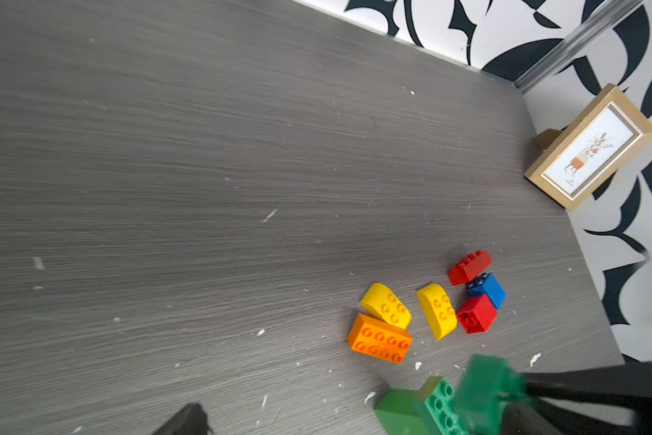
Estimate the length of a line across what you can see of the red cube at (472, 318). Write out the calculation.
Actual span ≈ 4.7 cm
Opposite edges: (462, 325), (492, 306)
Span in pixels = √((492 − 462)² + (325 − 306)²) = 36 px
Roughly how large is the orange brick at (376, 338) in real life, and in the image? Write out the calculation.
Actual span ≈ 6.6 cm
Opposite edges: (351, 329), (407, 350)
Span in pixels = √((407 − 351)² + (350 − 329)²) = 60 px
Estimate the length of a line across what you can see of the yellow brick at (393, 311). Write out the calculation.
Actual span ≈ 6.1 cm
Opposite edges: (367, 291), (408, 323)
Span in pixels = √((408 − 367)² + (323 − 291)²) = 52 px
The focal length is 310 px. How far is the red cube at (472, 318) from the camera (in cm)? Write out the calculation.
Distance = focal length × actual span ÷ span in pixels = 310 × 4.7 ÷ 36 = 40.5 cm
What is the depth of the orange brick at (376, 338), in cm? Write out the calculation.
Distance = focal length × actual span ÷ span in pixels = 310 × 6.6 ÷ 60 = 34.1 cm
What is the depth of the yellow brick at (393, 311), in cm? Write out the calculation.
Distance = focal length × actual span ÷ span in pixels = 310 × 6.1 ÷ 52 = 36.4 cm
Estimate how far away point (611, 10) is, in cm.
64.1
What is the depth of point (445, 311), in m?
0.395
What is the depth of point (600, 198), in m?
0.682
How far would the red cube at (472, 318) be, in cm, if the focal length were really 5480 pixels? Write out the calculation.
Distance = focal length × actual span ÷ span in pixels = 5480 × 4.7 ÷ 36 = 715.4 cm
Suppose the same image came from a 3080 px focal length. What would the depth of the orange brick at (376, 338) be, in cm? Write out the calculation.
Distance = focal length × actual span ÷ span in pixels = 3080 × 6.6 ÷ 60 = 338.8 cm
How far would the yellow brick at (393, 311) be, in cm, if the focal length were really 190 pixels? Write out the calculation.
Distance = focal length × actual span ÷ span in pixels = 190 × 6.1 ÷ 52 = 22.3 cm
